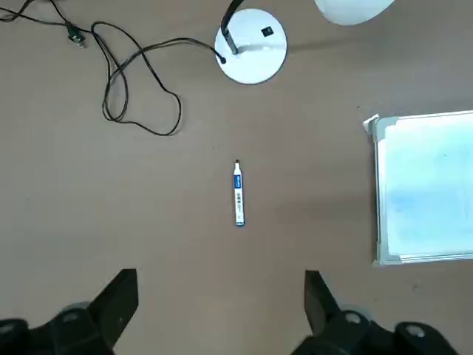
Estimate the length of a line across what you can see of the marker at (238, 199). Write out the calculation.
Physical size ≈ 13.6 cm
Edges: (236, 160), (240, 226)
Apparent size = √((240 - 236)² + (226 - 160)²) = 66 px
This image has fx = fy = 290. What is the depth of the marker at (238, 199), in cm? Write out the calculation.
Depth = focal length · physical size / apparent size = 290 · 13.6 / 66 = 59.8 cm
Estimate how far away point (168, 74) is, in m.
0.58
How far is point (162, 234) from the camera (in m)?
0.61
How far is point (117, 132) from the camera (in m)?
0.60
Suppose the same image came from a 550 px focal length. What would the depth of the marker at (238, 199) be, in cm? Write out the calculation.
Depth = focal length · physical size / apparent size = 550 · 13.6 / 66 = 113.3 cm
